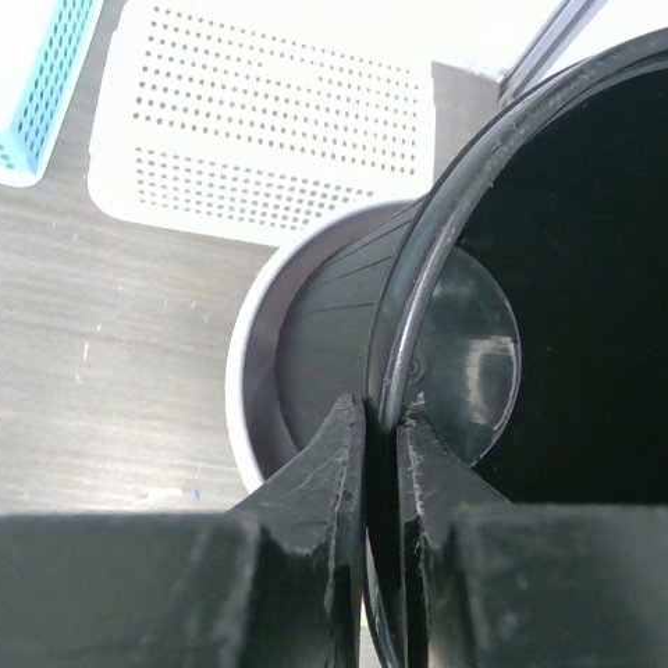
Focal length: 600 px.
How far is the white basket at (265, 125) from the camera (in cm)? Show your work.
True size ≈ 29.7 cm
Edges: (101, 99), (431, 156)
Size in pixels = √((431 - 101)² + (156 - 99)²) = 335 px
Depth = focal length · true size / size in pixels = 600 · 29.7 / 335 = 53.2 cm
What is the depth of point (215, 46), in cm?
54.3
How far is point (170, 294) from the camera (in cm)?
58.3
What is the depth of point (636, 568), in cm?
3.2
